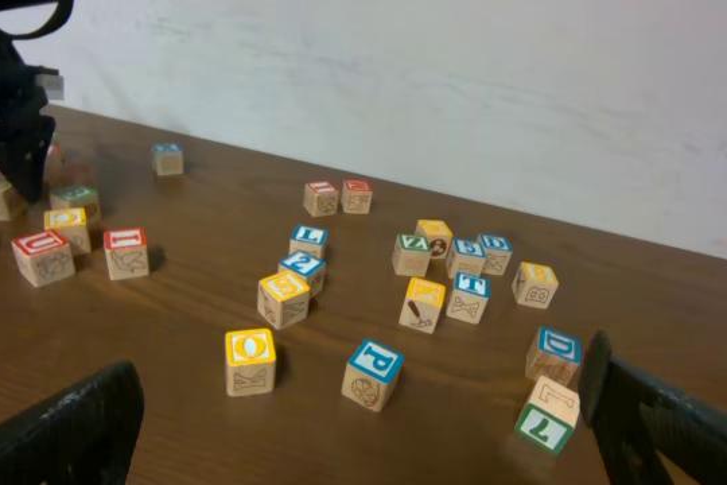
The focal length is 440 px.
Which of the green block at pixel [540, 426] or the numbered cube at pixel [372, 369] could be slid right, as the camera sees it, without getting any closer to the other?
1. the green block
2. the numbered cube
1. the green block
Sliding the green block at pixel [540, 426] toward the numbered cube at pixel [372, 369]? Push it left or right, as the camera sees it?
1. left
2. right
1. left
